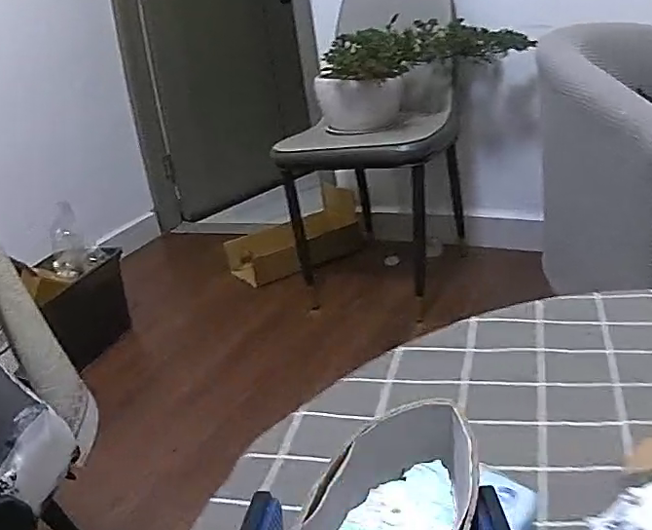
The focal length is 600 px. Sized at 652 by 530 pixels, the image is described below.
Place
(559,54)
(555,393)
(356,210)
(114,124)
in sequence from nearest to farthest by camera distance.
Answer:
(555,393) → (559,54) → (356,210) → (114,124)

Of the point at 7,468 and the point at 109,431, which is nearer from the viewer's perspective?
the point at 7,468

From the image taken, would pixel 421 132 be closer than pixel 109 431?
No

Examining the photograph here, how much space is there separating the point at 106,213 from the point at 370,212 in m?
1.051

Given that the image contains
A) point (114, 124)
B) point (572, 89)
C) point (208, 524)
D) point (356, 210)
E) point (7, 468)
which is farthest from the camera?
point (114, 124)

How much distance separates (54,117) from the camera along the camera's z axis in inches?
76.53

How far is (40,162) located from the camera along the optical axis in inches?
75.40

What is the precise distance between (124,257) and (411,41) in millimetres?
1443

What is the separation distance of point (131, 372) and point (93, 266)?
322 millimetres

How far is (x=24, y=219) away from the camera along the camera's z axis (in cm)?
187.3

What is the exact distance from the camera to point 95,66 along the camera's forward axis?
2.085m

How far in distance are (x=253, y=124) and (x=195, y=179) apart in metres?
0.388

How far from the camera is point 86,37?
79.69 inches

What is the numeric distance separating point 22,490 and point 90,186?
218.0 centimetres

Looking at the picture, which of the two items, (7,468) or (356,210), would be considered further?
(356,210)

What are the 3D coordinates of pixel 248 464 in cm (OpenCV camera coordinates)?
(-3.8, 9.5, 27.5)

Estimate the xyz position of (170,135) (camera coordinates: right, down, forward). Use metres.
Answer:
(-0.652, -0.551, 2.424)

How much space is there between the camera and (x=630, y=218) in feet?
2.765

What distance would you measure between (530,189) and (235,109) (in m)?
1.466

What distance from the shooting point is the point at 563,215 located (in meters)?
1.121

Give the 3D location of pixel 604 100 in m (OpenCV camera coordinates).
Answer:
(0.430, -0.272, 0.848)

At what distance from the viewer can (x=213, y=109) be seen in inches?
99.80

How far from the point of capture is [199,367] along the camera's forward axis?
4.578ft
